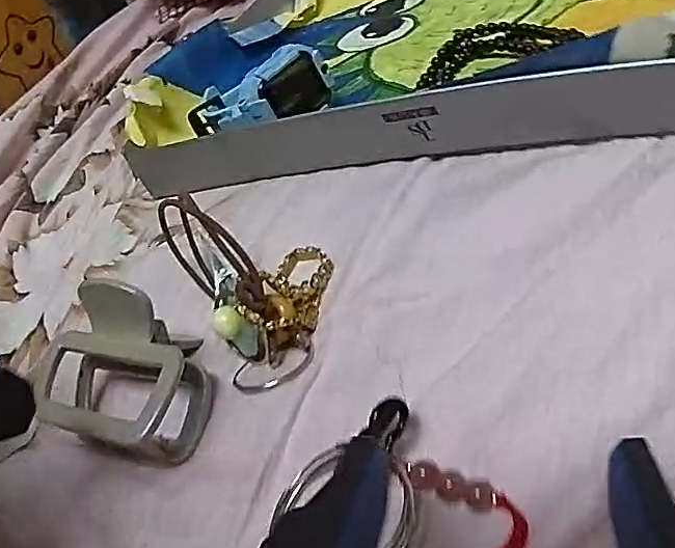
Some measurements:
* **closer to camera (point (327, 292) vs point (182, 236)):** point (327, 292)
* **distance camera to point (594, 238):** 18.5 cm
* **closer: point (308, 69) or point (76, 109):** point (308, 69)
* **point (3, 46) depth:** 60.2 cm
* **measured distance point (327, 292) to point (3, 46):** 58.8 cm
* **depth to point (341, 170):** 28.3 cm
